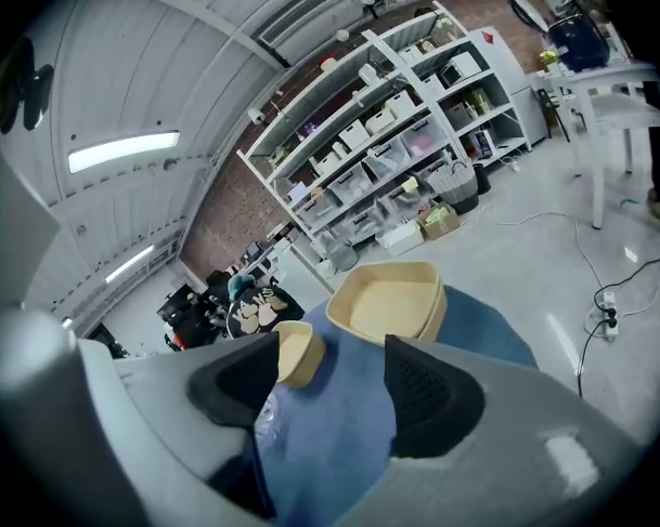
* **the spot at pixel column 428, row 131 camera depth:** 3.7 ft
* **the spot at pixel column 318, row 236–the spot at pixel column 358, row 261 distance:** 2.5 ft
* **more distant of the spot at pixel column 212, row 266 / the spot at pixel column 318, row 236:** the spot at pixel column 212, row 266
